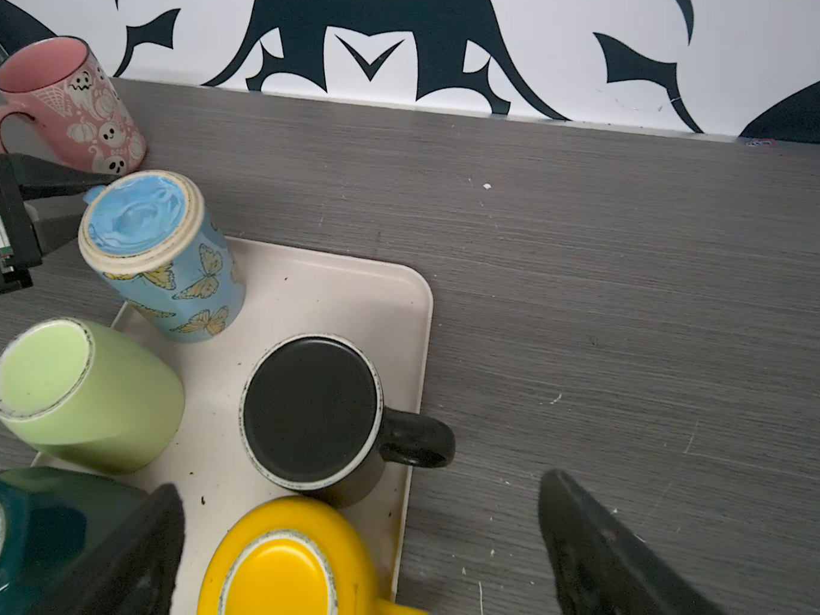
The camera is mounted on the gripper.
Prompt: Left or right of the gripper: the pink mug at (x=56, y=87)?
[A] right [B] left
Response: [B]

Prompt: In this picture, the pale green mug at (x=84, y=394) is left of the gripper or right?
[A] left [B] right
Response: [A]

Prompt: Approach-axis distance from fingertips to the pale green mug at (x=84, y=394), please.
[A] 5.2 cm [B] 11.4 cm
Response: [B]

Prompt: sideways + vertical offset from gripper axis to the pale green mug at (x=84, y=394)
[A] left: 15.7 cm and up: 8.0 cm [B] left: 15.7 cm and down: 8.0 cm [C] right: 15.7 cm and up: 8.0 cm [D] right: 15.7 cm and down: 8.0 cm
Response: [B]

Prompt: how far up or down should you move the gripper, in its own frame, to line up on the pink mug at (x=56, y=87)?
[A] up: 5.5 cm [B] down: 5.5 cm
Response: [A]

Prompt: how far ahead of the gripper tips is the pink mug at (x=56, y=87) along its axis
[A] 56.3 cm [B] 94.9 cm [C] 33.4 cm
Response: [C]

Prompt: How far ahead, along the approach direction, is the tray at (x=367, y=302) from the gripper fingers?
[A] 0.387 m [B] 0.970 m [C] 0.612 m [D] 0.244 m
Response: [D]

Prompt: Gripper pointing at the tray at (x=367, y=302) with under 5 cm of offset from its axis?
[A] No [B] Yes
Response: [A]

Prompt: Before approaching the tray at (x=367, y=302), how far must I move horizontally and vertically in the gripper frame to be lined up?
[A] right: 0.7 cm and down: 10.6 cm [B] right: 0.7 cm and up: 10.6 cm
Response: [A]

